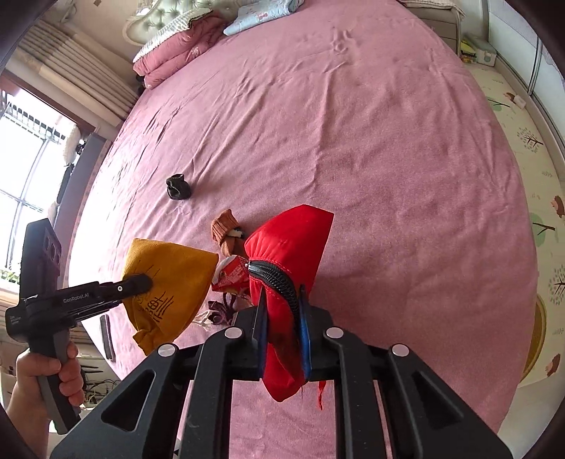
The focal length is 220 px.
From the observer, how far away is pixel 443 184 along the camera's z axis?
0.770ft

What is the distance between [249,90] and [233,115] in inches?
3.91

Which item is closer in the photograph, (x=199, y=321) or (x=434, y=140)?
(x=434, y=140)

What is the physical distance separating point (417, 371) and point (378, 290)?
20.9 cm

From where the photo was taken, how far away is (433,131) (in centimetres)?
25.5

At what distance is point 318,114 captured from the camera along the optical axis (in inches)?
13.97

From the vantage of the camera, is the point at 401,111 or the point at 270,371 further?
the point at 401,111

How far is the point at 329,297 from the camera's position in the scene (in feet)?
0.86

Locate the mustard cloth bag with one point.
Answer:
(170, 279)

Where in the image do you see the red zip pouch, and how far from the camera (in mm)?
(293, 247), 110 mm

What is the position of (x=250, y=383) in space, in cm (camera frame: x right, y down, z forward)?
(-4.6, 22.1, 26.9)

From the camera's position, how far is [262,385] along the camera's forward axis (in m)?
0.26

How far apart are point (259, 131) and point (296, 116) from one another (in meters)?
0.08

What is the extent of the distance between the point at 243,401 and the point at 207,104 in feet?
2.50

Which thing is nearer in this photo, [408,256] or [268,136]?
[408,256]

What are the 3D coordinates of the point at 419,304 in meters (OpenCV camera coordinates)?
(0.167, 0.081, 0.213)

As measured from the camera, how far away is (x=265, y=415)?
0.788ft

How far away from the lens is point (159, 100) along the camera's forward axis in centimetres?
90.8

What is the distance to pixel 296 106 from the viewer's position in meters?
0.39
